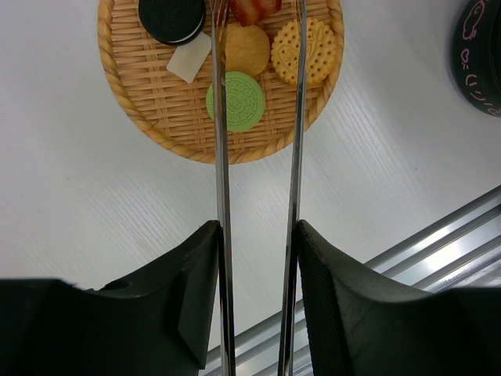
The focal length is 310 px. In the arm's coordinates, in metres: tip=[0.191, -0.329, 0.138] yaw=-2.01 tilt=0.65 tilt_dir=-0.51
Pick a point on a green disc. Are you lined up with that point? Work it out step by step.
Green disc: pixel (246, 101)
Spot straight below the gripper: (249, 179)
Error right in the image ≈ -0.003 m
Error up in the image ≈ 0.065 m
Image right, in the arm's axes = (cos(yaw), sin(yaw)) = (cos(-2.01), sin(-2.01)) = (-0.425, -0.905)
Image up, in the arm's axes = (-sin(yaw), cos(yaw)) = (0.905, -0.425)
Move = error right × image right + error up × image up = -0.003 × (-0.425, -0.905) + 0.065 × (0.905, -0.425) = (0.060, -0.025) m
New position = tip + move = (0.191, -0.329) + (0.060, -0.025) = (0.251, -0.354) m
Length of the move = √(0.060² + (-0.025)²) = 0.065 m
Lined up (within 0.02 m)? 0.065 ≥ 0.02, so no
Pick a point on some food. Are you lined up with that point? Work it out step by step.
Food: pixel (247, 43)
Spot straight below the gripper: (249, 179)
Error right in the image ≈ -0.002 m
Error up in the image ≈ 0.107 m
Image right, in the arm's axes = (cos(yaw), sin(yaw)) = (cos(-2.01), sin(-2.01)) = (-0.425, -0.905)
Image up, in the arm's axes = (-sin(yaw), cos(yaw)) = (0.905, -0.425)
Move = error right × image right + error up × image up = -0.002 × (-0.425, -0.905) + 0.107 × (0.905, -0.425) = (0.098, -0.044) m
New position = tip + move = (0.191, -0.329) + (0.098, -0.044) = (0.289, -0.373) m
Length of the move = √(0.098² + (-0.044)²) = 0.107 m
Lined up (within 0.02 m)? 0.107 ≥ 0.02, so no
